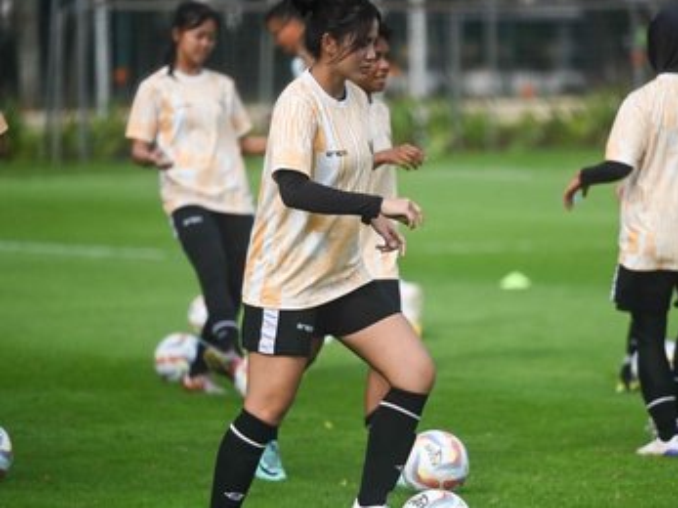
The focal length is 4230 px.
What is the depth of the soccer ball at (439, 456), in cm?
1878.1
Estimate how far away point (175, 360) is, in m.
26.06
